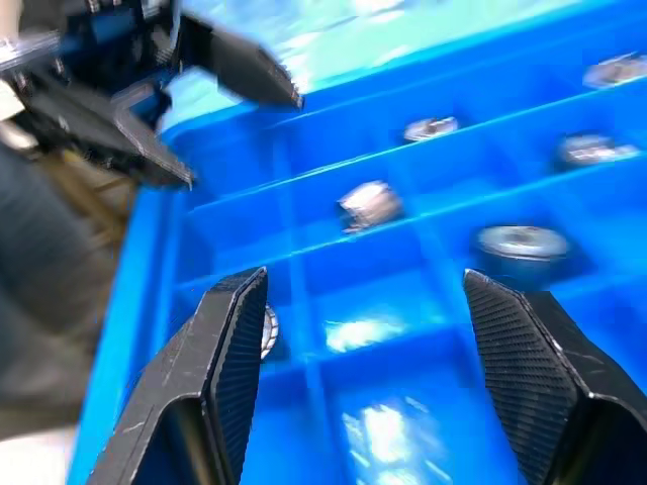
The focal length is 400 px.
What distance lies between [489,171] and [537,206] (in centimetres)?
4.0

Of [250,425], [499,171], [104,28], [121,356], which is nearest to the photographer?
[250,425]

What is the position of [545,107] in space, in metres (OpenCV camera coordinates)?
(0.112, -0.070, 0.198)

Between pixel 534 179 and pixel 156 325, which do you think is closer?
pixel 156 325

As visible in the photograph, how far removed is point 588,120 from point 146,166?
210 mm

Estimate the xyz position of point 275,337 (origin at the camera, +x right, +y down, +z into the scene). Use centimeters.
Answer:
(-2.0, 3.9, 17.1)

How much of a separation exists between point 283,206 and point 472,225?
0.309 feet

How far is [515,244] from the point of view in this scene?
16.5 cm

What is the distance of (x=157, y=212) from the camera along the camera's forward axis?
188 millimetres

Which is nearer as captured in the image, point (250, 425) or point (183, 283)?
point (250, 425)

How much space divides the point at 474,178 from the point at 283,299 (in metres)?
0.119

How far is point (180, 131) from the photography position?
220 mm

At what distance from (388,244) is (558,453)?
119 mm

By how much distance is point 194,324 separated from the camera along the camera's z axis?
7.4cm

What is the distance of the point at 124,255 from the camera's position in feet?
0.564

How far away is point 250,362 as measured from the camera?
0.083m

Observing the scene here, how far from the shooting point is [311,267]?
18.0 cm

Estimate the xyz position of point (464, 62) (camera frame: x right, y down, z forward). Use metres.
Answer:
(0.079, -0.103, 0.219)

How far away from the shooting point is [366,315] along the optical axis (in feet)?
0.598

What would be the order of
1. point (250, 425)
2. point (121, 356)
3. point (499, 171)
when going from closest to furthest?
point (250, 425), point (121, 356), point (499, 171)

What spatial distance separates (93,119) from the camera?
0.139 meters

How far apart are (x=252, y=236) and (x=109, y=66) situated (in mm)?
104

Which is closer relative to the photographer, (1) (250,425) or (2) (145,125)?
(1) (250,425)
